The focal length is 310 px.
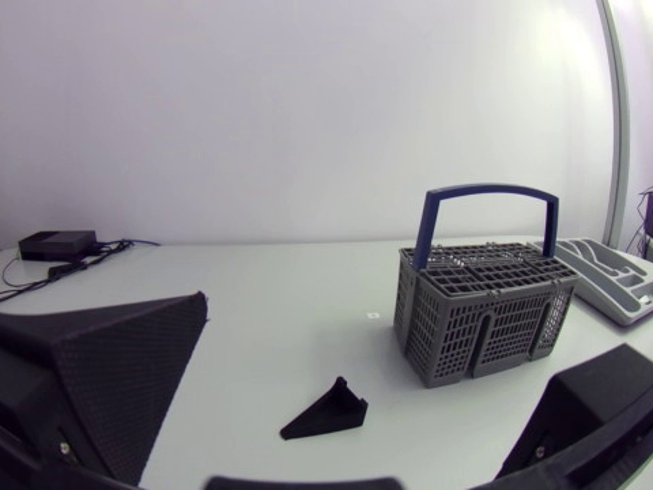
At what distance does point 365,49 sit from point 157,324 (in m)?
0.829

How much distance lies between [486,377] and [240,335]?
33.1cm

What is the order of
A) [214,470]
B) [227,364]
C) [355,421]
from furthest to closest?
1. [227,364]
2. [355,421]
3. [214,470]

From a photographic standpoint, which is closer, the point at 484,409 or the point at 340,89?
the point at 484,409

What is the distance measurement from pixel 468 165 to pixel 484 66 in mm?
327

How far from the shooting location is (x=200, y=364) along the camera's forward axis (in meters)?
0.341

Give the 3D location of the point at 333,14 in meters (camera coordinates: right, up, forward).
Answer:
(0.032, 0.601, 0.645)

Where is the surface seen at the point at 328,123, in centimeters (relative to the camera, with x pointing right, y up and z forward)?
(0.8, 30.8, 74.0)

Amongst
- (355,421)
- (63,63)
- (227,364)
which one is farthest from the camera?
(63,63)

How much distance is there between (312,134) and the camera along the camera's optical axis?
74.3 cm

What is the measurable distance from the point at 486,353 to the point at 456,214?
2.122ft

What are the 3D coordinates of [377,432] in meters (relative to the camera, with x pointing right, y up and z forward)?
(0.052, -0.182, 0.257)

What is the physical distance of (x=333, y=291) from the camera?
547mm

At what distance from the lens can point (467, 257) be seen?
0.374m

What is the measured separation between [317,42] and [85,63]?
0.681m

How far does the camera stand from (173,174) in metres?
0.720

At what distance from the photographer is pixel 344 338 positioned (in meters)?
0.414

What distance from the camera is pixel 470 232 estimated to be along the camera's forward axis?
90.4 centimetres

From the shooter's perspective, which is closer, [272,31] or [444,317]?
[444,317]

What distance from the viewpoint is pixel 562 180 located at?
910 mm

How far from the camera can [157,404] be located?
64mm

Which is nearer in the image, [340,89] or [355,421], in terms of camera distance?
[355,421]

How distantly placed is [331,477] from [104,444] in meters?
0.231
